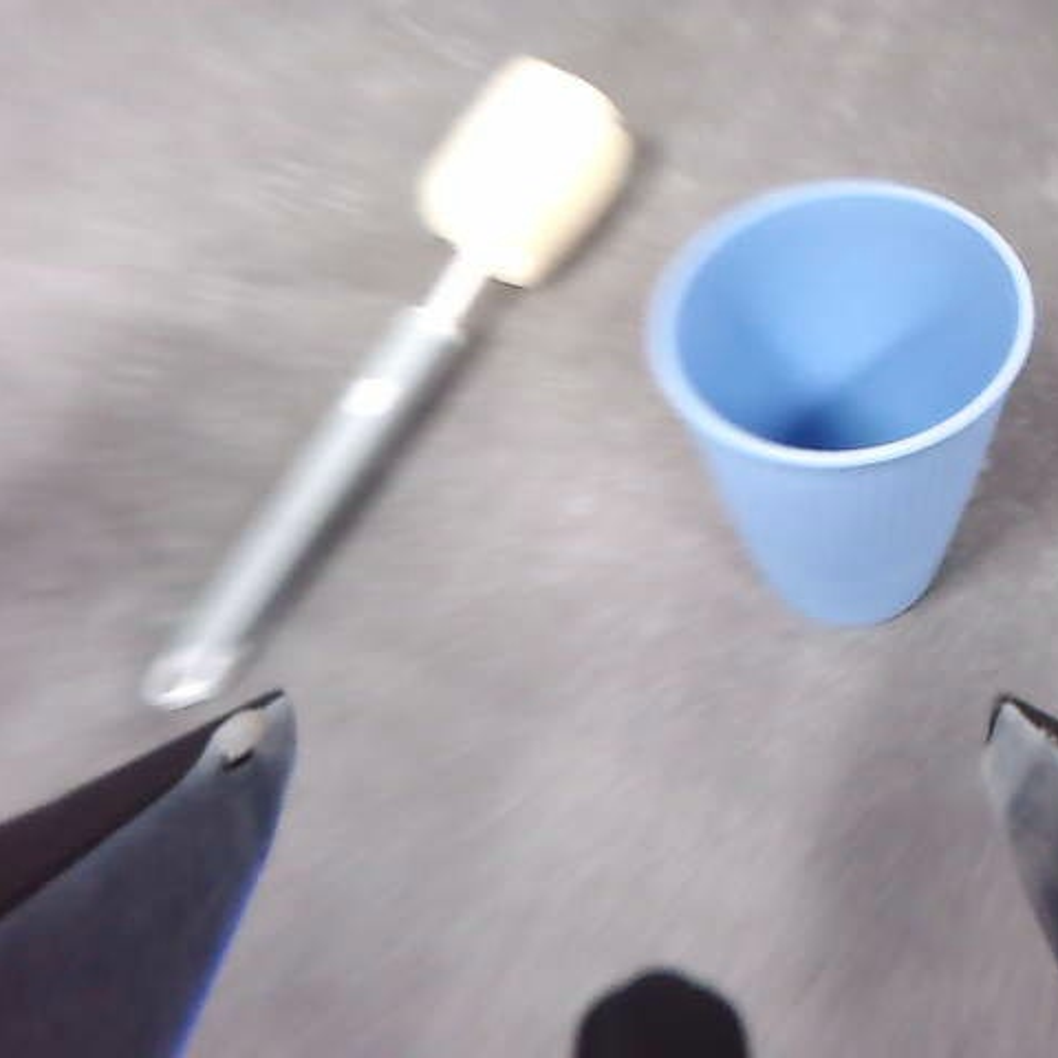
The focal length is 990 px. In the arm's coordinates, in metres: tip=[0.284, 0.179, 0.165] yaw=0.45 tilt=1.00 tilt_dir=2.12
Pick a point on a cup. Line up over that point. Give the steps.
Cup: pixel (840, 329)
Where the gripper would land: (731, 975)
Offset right in the picture ≈ 0.044 m
Offset up in the picture ≈ 0.150 m
Picture right, in the arm's axes = (cos(yaw), sin(yaw)) = (cos(0.45), sin(0.45)) = (0.900, 0.435)
Picture up, in the arm's axes = (-sin(yaw), cos(yaw)) = (-0.435, 0.900)
Move = offset right × picture right + offset up × picture up = 0.044 × (0.900, 0.435) + 0.150 × (-0.435, 0.900) = (-0.026, 0.154) m
Goal = tip + move = (0.284, 0.179) + (-0.026, 0.154) = (0.258, 0.333) m
Length of the move = √((-0.026)² + 0.154²) = 0.156 m
Lined up already (within 0.02 m)? 0.156 ≥ 0.02, so no
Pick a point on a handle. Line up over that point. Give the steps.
Handle: pixel (411, 362)
Where the gripper would land: (731, 975)
Offset right in the picture ≈ -0.109 m
Offset up in the picture ≈ 0.209 m
Picture right, in the arm's axes = (cos(yaw), sin(yaw)) = (cos(0.45), sin(0.45)) = (0.900, 0.435)
Picture up, in the arm's axes = (-sin(yaw), cos(yaw)) = (-0.435, 0.900)
Move = offset right × picture right + offset up × picture up = -0.109 × (0.900, 0.435) + 0.209 × (-0.435, 0.900) = (-0.189, 0.141) m
Goal = tip + move = (0.284, 0.179) + (-0.189, 0.141) = (0.095, 0.320) m
Length of the move = √((-0.189)² + 0.141²) = 0.236 m
Lined up already (within 0.02 m)? 0.236 ≥ 0.02, so no
